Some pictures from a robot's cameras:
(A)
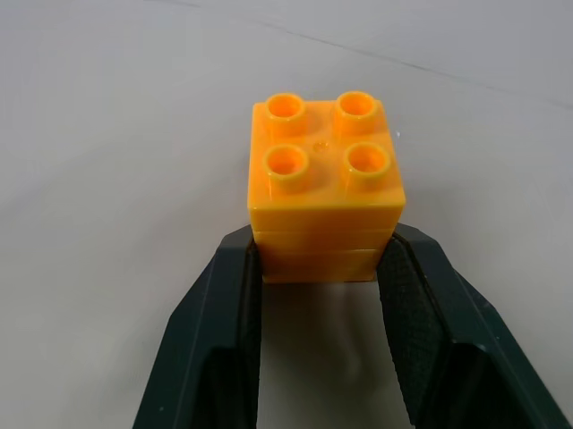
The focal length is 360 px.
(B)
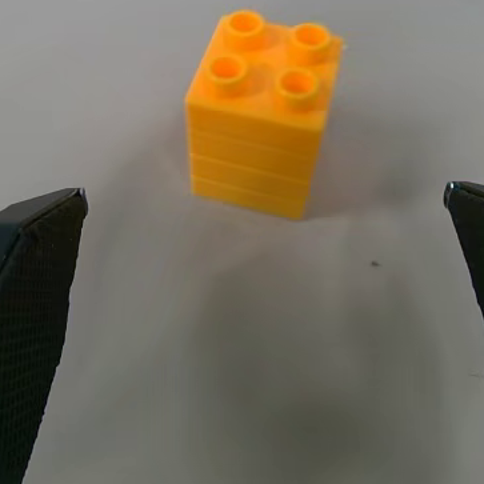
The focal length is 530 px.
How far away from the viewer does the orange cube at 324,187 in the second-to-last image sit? 0.072 meters
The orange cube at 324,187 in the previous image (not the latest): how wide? 0.031 meters
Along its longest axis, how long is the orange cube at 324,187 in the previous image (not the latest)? 0.046 meters
